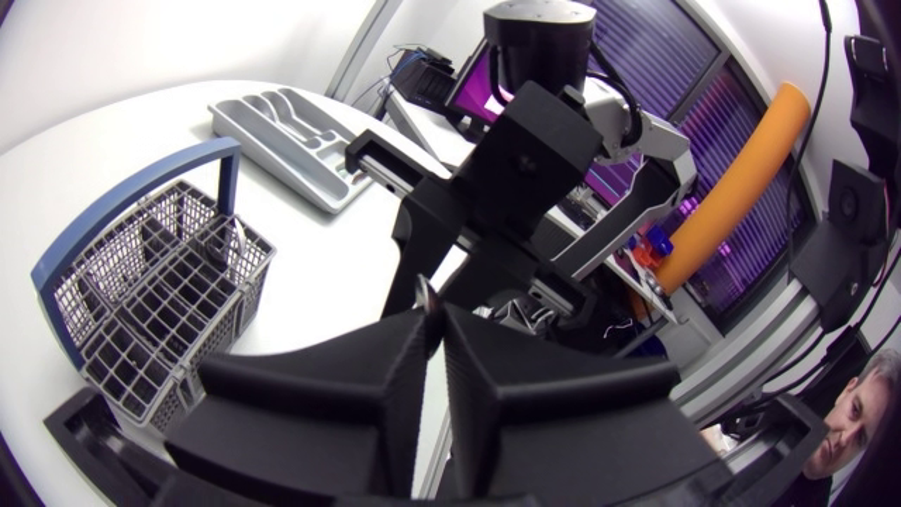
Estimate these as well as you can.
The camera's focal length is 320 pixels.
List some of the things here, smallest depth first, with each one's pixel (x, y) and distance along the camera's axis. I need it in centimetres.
- gray cutlery tray: [282, 131], 56.1 cm
- computer monitor: [472, 97], 128.0 cm

